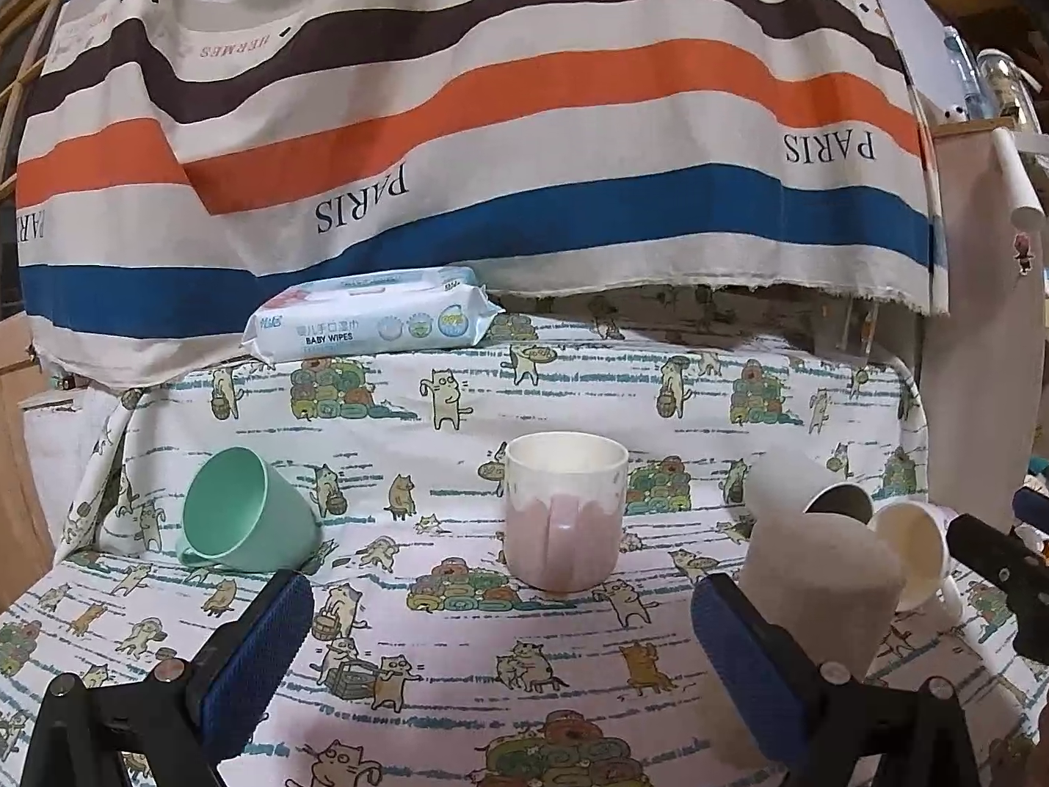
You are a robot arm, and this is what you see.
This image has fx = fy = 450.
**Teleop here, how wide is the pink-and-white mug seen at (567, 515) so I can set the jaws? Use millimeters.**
76 mm

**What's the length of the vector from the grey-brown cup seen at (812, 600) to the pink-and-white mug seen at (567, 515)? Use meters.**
0.157 m

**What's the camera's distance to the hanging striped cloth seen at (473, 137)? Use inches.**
13.6 in

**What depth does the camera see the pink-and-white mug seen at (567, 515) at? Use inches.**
10.3 in

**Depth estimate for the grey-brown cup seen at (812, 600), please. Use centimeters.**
12.1 cm

